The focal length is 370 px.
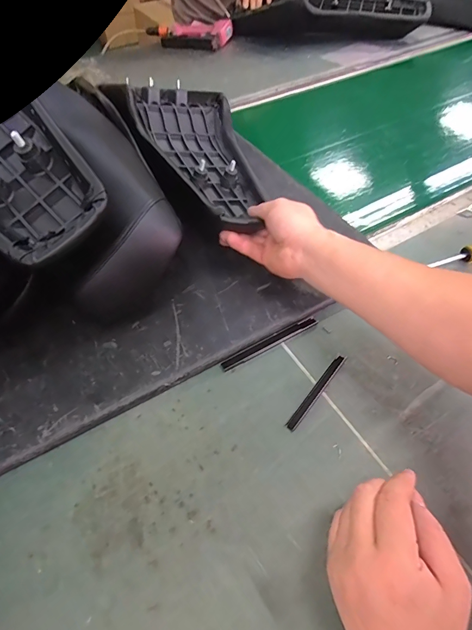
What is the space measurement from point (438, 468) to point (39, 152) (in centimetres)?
50.3

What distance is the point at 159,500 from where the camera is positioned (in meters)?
0.36

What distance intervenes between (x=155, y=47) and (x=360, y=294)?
1.17 metres

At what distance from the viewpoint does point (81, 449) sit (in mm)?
392

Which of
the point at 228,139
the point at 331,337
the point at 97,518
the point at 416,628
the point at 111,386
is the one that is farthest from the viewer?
the point at 228,139

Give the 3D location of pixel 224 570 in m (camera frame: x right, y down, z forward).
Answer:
(-0.010, 0.224, 0.323)

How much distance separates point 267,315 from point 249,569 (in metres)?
0.27

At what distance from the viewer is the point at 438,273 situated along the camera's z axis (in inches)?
13.91

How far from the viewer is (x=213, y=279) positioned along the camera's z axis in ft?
1.69

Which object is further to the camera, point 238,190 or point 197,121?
point 197,121

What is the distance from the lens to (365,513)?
0.898 feet

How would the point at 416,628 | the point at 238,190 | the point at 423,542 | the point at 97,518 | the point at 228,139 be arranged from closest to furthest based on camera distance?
the point at 416,628
the point at 423,542
the point at 97,518
the point at 238,190
the point at 228,139

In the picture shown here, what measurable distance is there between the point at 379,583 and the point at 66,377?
0.36 metres

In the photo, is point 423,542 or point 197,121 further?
point 197,121

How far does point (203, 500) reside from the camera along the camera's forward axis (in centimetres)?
35.8

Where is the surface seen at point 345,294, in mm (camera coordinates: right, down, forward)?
(118, -23, 397)

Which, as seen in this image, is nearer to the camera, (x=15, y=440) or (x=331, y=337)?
(x=15, y=440)

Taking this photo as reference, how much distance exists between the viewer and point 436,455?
37.5 centimetres

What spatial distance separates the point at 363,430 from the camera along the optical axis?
1.291ft

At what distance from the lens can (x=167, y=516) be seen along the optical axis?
13.81 inches

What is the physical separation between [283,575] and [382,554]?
0.11 metres

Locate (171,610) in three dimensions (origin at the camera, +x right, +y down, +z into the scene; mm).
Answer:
(-54, 247, 309)

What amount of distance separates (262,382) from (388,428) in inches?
5.64
